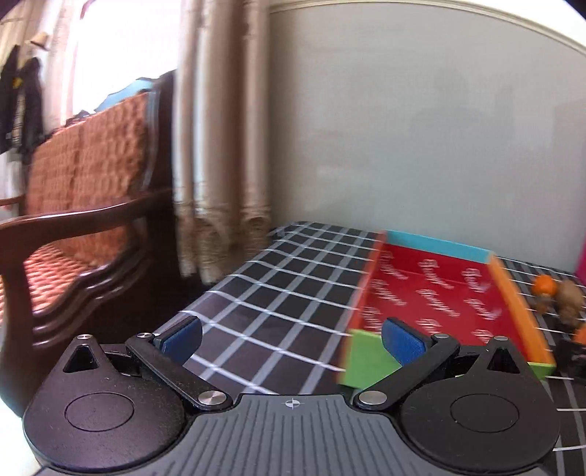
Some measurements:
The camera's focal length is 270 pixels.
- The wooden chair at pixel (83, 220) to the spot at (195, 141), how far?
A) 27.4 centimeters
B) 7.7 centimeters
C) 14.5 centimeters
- A
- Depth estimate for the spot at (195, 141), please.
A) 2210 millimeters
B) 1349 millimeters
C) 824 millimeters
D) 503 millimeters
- D
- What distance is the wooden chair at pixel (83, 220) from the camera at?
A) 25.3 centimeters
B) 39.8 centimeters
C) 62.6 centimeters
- B
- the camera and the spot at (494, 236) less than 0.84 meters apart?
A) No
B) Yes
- B
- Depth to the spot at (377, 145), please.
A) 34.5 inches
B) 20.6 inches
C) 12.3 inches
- B
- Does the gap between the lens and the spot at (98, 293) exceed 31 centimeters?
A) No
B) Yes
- B
